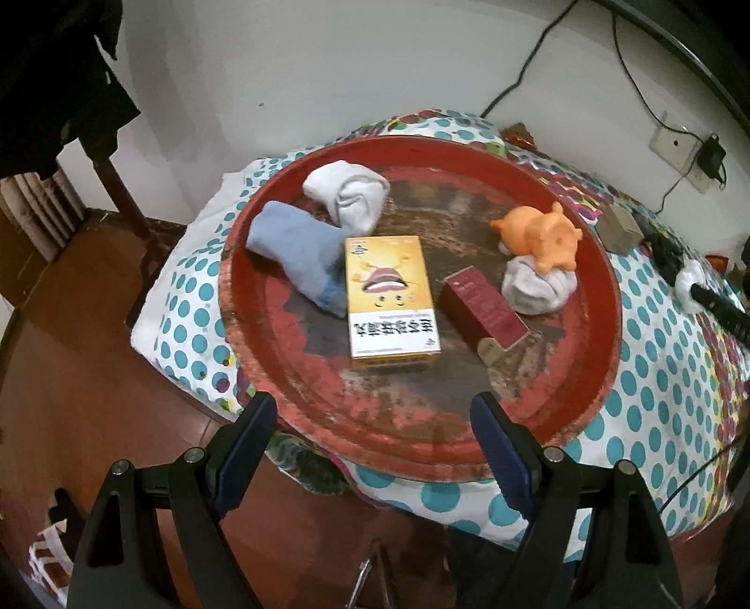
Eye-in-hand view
Toward the red round tray near [402, 421], the yellow box near [392, 311] must move in the image in this vertical direction: down.
Vertical direction of the red round tray near [402, 421] from the orange toy near [527, 231] in the frame: down
With respect to the orange toy near [527, 231], the red round tray near [402, 421] is positioned to the left in the frame.
